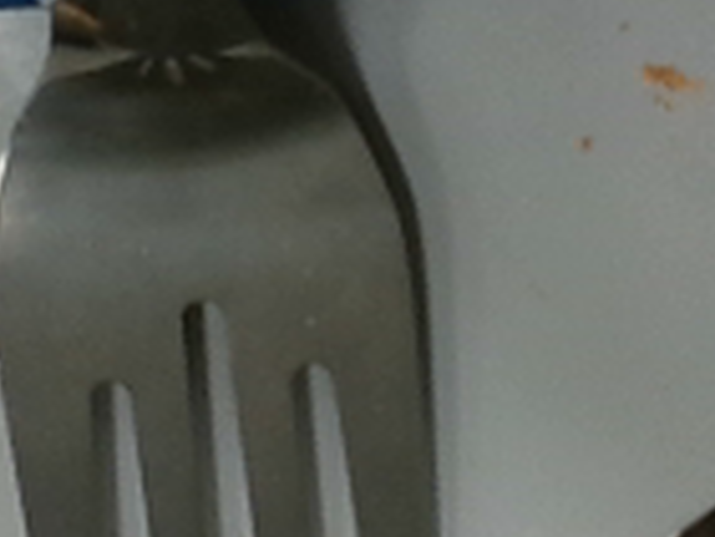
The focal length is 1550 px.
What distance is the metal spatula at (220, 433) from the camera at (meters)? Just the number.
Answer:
0.161
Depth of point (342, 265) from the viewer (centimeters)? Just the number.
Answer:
15.3
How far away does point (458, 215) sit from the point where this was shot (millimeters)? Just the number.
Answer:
156
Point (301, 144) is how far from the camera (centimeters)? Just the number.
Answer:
14.7
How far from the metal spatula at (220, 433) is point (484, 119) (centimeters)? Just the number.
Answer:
4.2
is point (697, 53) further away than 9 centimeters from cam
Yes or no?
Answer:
yes
